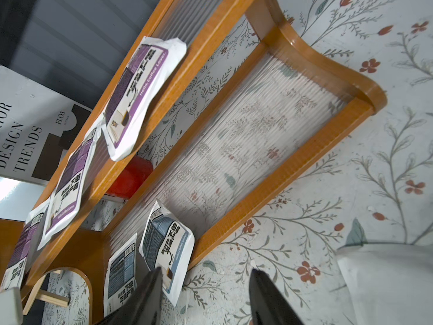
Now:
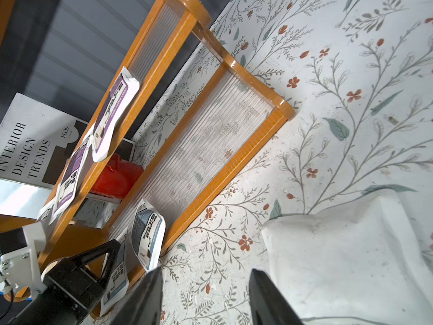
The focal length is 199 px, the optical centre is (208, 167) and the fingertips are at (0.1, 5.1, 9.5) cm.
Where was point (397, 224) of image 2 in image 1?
out of view
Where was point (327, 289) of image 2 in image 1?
out of view
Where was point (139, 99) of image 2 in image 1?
[187, 72]
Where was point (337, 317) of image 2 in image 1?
out of view
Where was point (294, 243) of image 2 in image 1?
[404, 288]
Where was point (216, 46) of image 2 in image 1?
[275, 14]
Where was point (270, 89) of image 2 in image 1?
[352, 72]
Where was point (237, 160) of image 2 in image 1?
[296, 164]
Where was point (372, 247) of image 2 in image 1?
out of view
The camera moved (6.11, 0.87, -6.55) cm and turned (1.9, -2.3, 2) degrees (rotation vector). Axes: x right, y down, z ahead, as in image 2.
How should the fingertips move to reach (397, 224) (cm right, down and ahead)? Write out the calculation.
Same point in image 1: out of view, so can't triangulate
Estimated depth ≈ 15.5 cm
Right of the camera ≈ 14.8 cm
Down from the camera ≈ 4.1 cm
From the fingertips = (right, down, depth) - fingertips = (14.8, 4.1, 15.5) - (0.1, 5.1, 9.5) = (14.7, -1.0, 6.0) cm
Between the fingers? no
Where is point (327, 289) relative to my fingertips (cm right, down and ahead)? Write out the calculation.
Same point in image 1: out of view, so can't triangulate
Estimated depth ≈ 17.7 cm
Right of the camera ≈ 10.7 cm
Down from the camera ≈ 10.1 cm
From the fingertips = (right, down, depth) - fingertips = (10.7, 10.1, 17.7) - (0.1, 5.1, 9.5) = (10.6, 5.0, 8.2) cm
Between the fingers? no
